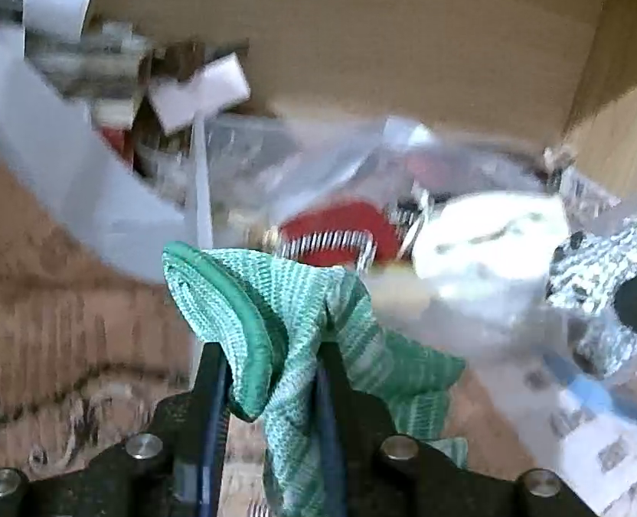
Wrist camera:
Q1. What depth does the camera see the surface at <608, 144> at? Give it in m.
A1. ~0.479 m.

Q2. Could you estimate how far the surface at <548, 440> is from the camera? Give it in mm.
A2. ~232 mm.

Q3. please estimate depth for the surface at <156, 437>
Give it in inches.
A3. ~3.2 in.

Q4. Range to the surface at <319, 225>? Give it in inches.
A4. ~11.6 in.

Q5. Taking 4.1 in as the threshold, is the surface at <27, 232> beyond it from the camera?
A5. Yes.

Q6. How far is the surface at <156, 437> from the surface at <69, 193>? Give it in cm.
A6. ~22.5 cm.

